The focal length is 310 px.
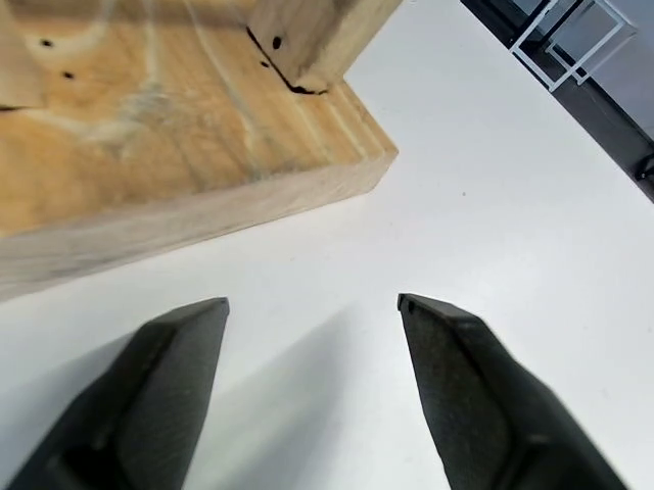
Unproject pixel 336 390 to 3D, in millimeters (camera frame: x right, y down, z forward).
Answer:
(5, 45, 113)

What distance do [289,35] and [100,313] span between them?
136 mm

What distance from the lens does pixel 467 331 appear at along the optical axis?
0.068 meters

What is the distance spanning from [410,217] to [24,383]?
0.558 ft

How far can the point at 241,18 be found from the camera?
0.154 meters

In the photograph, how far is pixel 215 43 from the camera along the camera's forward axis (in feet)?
0.447

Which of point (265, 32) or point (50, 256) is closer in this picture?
point (50, 256)

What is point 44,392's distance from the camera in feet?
0.276

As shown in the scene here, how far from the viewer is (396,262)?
0.155m

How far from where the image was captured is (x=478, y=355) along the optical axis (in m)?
0.063

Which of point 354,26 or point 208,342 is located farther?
point 354,26

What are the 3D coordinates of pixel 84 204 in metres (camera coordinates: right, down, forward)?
(-0.062, -0.016, 0.081)

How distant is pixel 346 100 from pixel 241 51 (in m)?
0.054

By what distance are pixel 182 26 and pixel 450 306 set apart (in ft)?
0.507

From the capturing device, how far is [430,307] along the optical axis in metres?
0.082

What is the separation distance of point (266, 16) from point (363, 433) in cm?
18.1

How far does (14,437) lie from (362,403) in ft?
0.333

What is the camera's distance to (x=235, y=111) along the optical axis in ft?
0.399

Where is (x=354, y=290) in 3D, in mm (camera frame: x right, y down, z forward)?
(13, 10, 137)

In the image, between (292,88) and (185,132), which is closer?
(185,132)

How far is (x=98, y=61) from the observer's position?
0.339 feet
